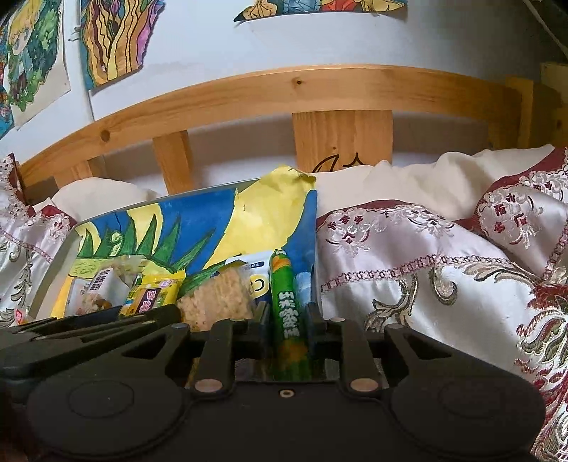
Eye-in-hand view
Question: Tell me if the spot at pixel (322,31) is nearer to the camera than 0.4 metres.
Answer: yes

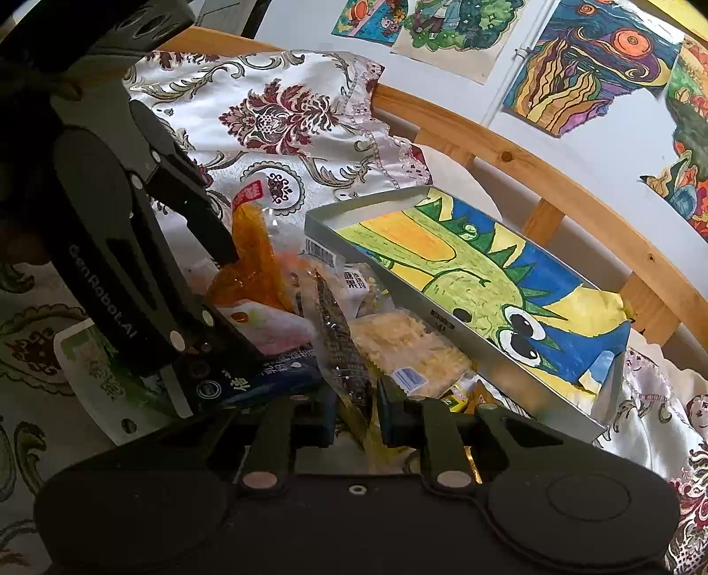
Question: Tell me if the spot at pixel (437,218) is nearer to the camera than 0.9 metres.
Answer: yes

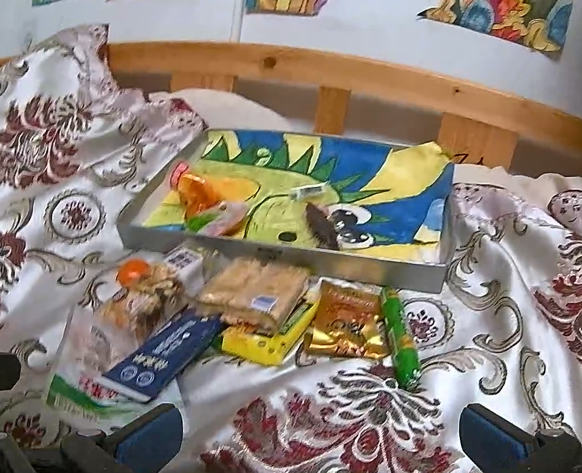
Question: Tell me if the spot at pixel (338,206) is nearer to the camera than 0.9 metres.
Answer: yes

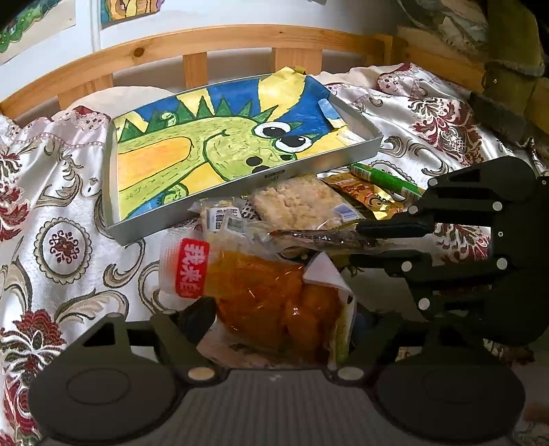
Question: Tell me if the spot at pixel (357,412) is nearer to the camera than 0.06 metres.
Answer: yes

